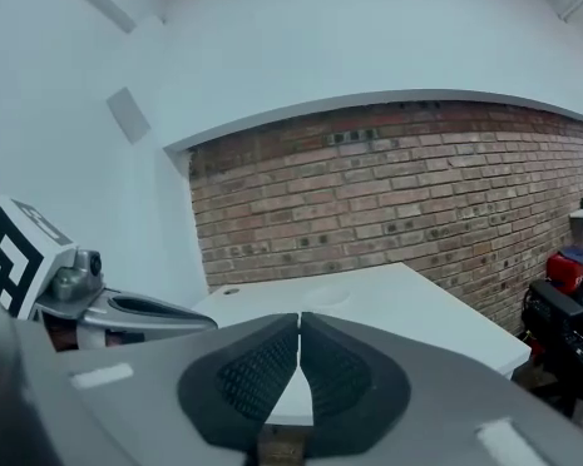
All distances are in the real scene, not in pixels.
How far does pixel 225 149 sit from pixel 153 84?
1.729ft

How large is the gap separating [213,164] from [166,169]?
0.219 m

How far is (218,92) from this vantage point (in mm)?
645

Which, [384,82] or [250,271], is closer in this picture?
[384,82]

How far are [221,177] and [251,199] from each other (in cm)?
18.9

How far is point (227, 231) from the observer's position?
2.785 ft

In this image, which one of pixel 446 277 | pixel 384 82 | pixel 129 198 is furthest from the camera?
pixel 446 277

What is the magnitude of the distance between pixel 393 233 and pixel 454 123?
620mm

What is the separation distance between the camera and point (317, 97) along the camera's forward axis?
594 mm

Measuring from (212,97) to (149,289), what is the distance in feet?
2.622

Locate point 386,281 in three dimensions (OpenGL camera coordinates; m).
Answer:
(0.314, -0.162, -0.576)

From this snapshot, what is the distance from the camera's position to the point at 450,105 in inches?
24.31

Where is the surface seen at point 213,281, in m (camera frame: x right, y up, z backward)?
(-0.378, -0.235, -0.879)

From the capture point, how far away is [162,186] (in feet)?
2.357

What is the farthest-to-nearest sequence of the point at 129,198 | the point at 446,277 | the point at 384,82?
the point at 446,277 > the point at 129,198 > the point at 384,82

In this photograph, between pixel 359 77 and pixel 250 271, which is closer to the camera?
pixel 359 77

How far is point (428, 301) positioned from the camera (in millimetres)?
385

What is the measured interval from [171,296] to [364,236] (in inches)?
32.60

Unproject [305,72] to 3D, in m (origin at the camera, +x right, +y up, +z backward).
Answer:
(0.046, 0.616, -0.588)

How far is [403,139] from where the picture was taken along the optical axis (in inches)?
26.96

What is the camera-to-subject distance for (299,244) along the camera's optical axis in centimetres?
79.6

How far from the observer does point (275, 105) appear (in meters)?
0.621

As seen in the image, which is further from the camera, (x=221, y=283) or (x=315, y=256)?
(x=221, y=283)
